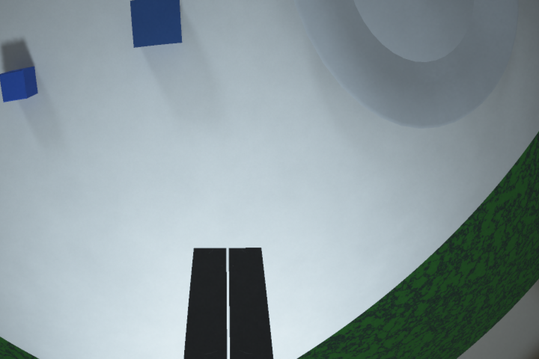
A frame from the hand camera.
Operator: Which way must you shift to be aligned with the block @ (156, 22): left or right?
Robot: left
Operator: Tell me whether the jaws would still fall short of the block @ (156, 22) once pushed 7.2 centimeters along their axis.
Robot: yes
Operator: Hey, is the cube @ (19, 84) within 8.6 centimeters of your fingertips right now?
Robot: no
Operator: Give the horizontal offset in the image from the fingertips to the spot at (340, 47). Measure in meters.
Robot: right: 0.075 meters
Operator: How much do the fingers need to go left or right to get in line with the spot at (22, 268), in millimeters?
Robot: left: 192 millimeters
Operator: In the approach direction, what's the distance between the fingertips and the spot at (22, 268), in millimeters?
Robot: 93 millimeters
